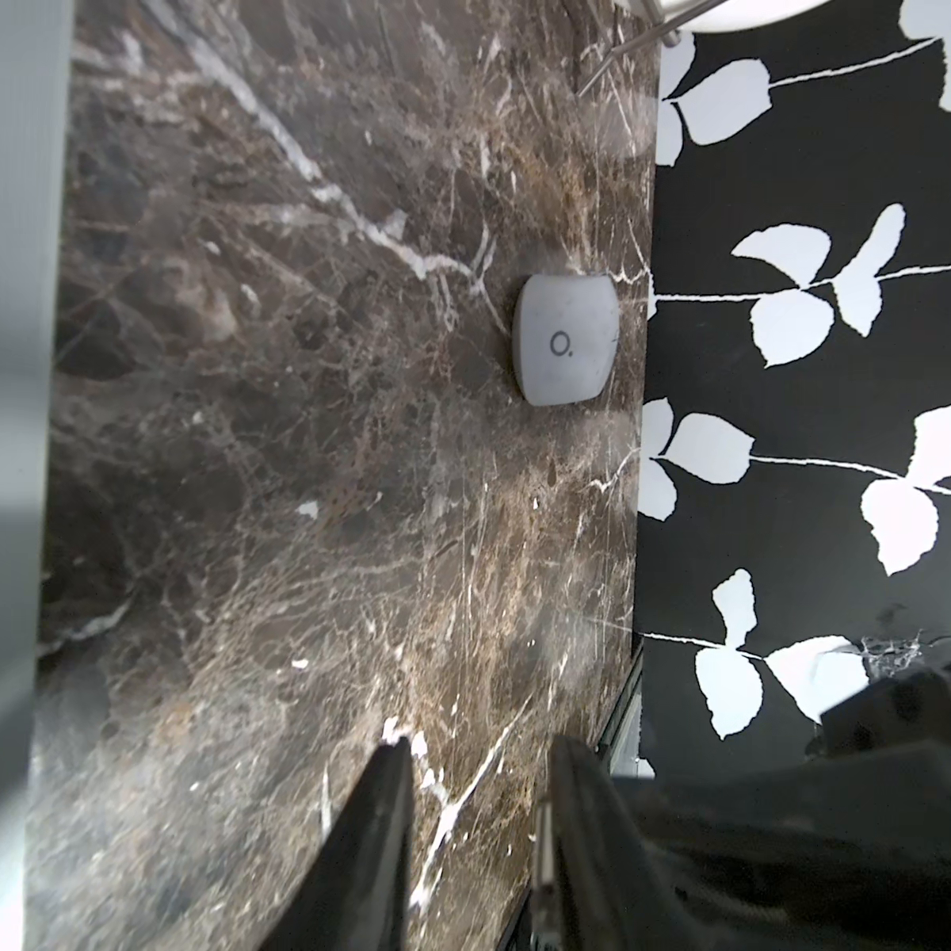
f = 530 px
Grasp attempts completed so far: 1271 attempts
Input: Looking down the gripper's axis, how far ahead of the tips is the spot at pixel column 565, row 341 (millimetres)?
Output: 191mm
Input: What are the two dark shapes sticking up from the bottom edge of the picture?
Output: The gripper's fingers
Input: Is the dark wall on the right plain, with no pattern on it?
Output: No, it has a pattern.
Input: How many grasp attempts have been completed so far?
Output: 1271 attempts
Input: Tell me whether the spot at pixel column 565, row 341 is above or below the gripper axis in the wrist view, and how far. Give it in millimetres.
Output: Up: 20mm
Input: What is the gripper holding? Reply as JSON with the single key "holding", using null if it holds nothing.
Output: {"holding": null}
